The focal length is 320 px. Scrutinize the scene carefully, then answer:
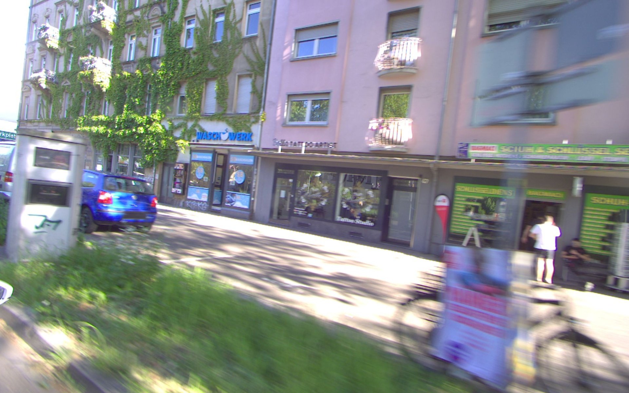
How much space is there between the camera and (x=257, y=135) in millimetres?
15546

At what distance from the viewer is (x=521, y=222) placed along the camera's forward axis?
2.18 m

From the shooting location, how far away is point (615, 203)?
29.7ft

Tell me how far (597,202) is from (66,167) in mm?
12511

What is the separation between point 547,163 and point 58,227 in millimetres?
12006

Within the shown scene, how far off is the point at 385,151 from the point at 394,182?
4.17ft

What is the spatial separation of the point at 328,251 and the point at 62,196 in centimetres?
651

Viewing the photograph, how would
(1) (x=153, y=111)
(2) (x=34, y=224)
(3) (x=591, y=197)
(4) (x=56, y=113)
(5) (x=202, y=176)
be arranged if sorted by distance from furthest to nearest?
(4) (x=56, y=113) → (1) (x=153, y=111) → (5) (x=202, y=176) → (3) (x=591, y=197) → (2) (x=34, y=224)

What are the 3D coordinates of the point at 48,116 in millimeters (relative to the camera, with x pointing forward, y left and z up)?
(27206, 22463, 7237)

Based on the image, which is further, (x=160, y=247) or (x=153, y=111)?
(x=153, y=111)

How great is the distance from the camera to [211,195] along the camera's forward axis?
55.8 ft

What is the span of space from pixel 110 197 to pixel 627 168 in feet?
43.9

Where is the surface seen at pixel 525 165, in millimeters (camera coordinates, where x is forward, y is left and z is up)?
(2177, -1413, 257)

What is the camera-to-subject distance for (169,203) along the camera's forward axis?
748 inches

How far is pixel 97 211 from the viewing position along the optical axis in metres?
7.34

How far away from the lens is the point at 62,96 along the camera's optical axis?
25.6m

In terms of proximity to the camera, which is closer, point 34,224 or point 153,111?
point 34,224

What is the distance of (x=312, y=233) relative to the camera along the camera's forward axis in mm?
13298

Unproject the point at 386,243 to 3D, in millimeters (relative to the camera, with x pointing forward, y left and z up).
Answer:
(12158, -2660, -1398)

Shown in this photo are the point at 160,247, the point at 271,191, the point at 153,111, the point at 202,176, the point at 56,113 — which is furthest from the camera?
the point at 56,113

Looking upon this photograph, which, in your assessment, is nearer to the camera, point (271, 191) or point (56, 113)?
point (271, 191)

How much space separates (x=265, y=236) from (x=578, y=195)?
902 centimetres

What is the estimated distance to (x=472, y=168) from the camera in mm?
10452
